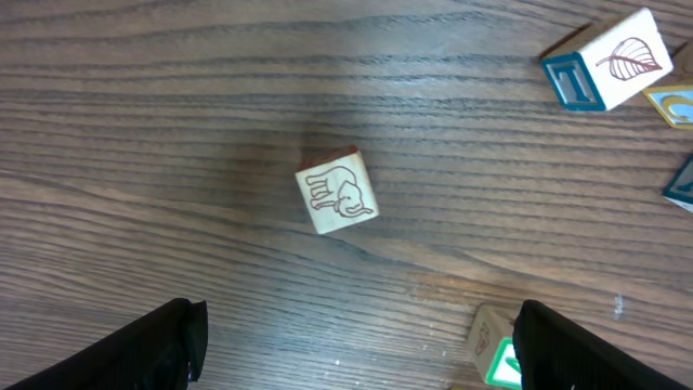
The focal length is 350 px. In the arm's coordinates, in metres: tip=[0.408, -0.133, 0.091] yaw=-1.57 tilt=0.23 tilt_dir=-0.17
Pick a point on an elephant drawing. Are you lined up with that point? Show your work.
Elephant drawing: pixel (336, 191)
Spot straight below the gripper: (339, 218)
Error right in the image ≈ -0.001 m
Error up in the image ≈ 0.021 m
Image right, in the arm's axes = (cos(yaw), sin(yaw)) = (cos(-1.57), sin(-1.57)) = (0.001, -1.000)
Image up, in the arm's axes = (-sin(yaw), cos(yaw)) = (1.000, 0.001)
Move = error right * image right + error up * image up = -0.001 * (0.001, -1.000) + 0.021 * (1.000, 0.001) = (0.021, 0.001) m
Target = tip + move = (0.408, -0.133) + (0.021, 0.001) = (0.429, -0.132) m
Distance to move = sqrt(0.021^2 + 0.001^2) = 0.021 m
Lined up (within 0.02 m)? 0.021 >= 0.02, so no
